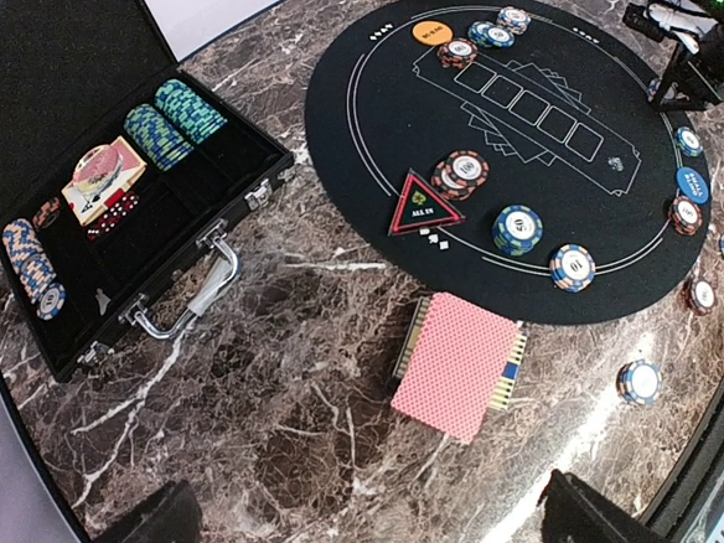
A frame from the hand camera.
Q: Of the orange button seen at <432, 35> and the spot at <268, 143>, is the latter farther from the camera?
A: no
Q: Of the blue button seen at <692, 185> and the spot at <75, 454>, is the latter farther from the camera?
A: no
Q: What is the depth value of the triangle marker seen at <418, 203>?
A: 37.2cm
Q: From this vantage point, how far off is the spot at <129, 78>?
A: 39.3cm
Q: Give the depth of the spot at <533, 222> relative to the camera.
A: 34.4cm
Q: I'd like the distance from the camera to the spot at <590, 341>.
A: 32.8cm
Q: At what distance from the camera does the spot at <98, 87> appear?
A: 37.1cm
